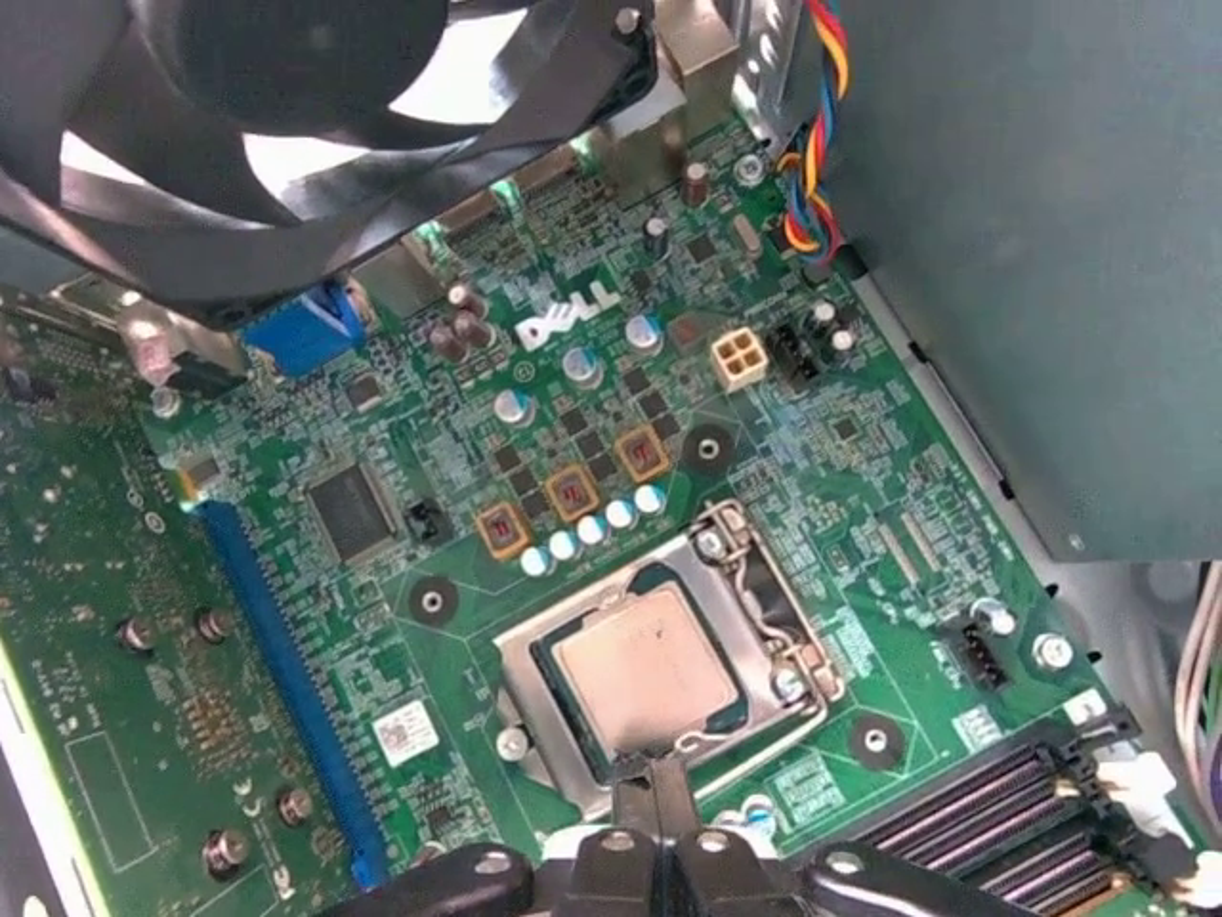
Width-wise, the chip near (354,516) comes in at 0.016 meters.
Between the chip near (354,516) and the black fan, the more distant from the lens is the chip.
